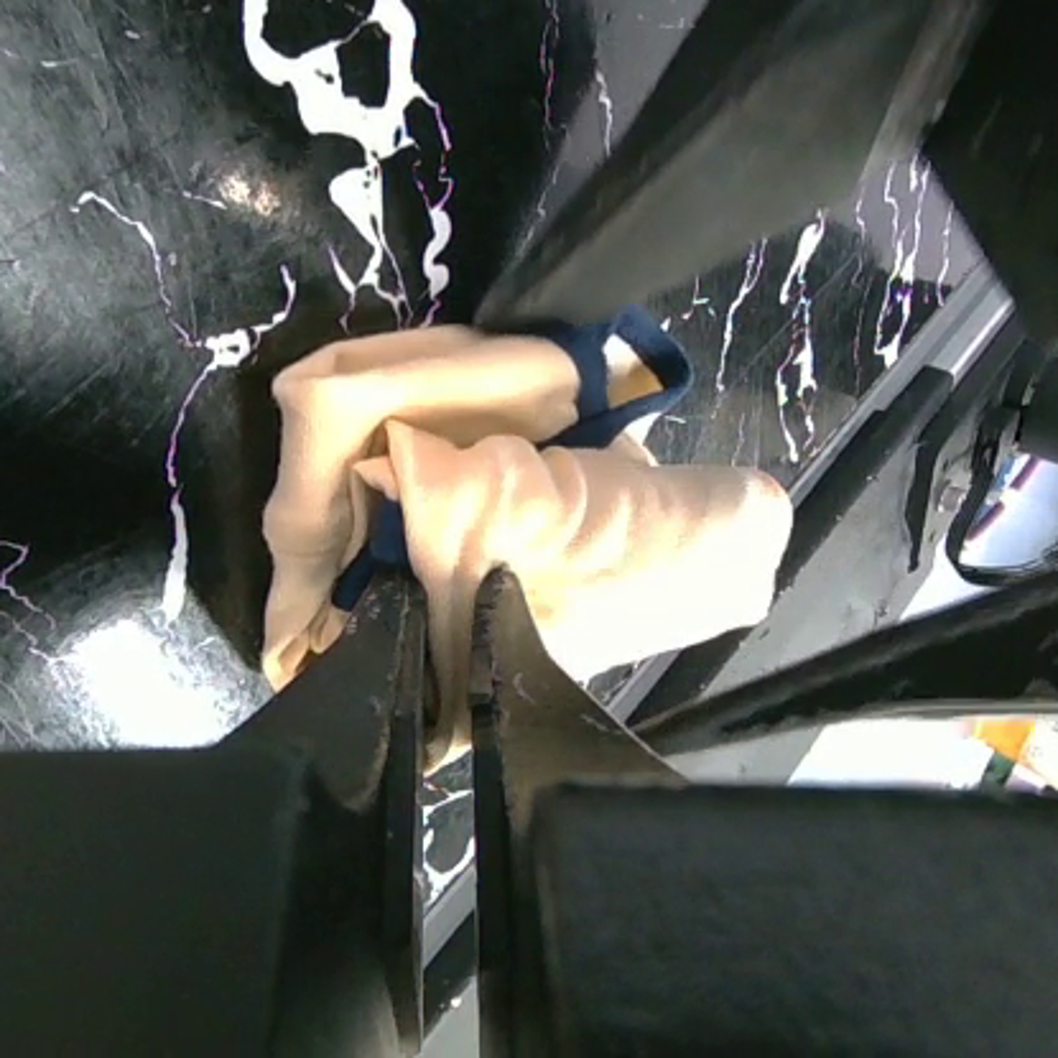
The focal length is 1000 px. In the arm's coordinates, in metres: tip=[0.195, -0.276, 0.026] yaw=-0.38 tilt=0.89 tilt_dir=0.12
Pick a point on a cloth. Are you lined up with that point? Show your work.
Cloth: at (483, 452)
Where the gripper would land if it went straight down: (368, 536)
Offset right in the picture ≈ 0.003 m
Offset up in the picture ≈ 0.022 m
Picture right, in the arm's axes = (cos(yaw), sin(yaw)) = (cos(-0.38), sin(-0.38)) = (0.929, -0.371)
Picture up, in the arm's axes = (-sin(yaw), cos(yaw)) = (0.371, 0.929)
Move = offset right × picture right + offset up × picture up = 0.003 × (0.929, -0.371) + 0.022 × (0.371, 0.929) = (0.011, 0.019) m
Target = tip + move = (0.195, -0.276) + (0.011, 0.019) = (0.206, -0.257) m
Length of the move = √(0.011² + 0.019²) = 0.022 m
Lined up (within 0.02 m)? 0.022 ≥ 0.02, so no
